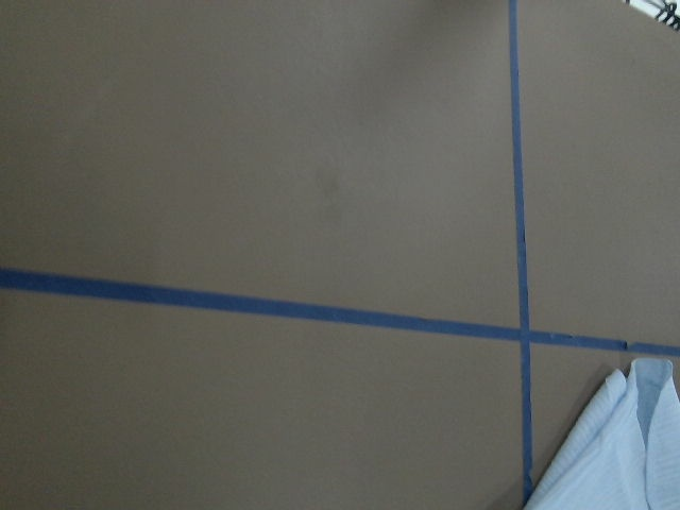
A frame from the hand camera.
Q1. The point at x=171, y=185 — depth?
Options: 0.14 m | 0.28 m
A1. 0.28 m

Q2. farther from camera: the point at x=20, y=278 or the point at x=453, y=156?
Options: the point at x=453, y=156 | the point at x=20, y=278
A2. the point at x=453, y=156

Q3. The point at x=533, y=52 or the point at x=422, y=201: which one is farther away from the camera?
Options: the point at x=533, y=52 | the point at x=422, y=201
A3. the point at x=533, y=52

